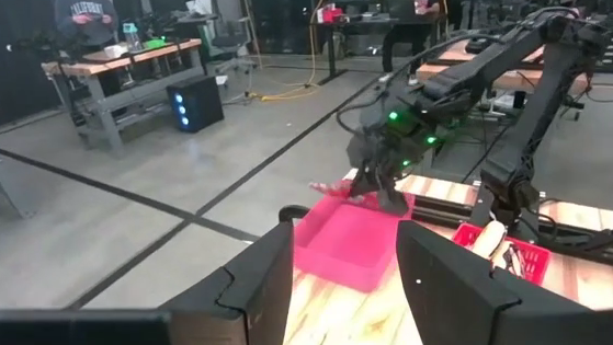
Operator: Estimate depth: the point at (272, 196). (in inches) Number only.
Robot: 106
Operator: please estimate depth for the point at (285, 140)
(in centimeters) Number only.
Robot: 361
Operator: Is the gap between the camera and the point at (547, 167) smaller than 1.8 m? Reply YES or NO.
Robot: NO
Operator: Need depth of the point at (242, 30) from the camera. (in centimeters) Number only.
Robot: 577
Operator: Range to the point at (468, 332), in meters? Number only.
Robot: 0.07
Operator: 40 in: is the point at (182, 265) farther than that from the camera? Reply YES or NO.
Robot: YES
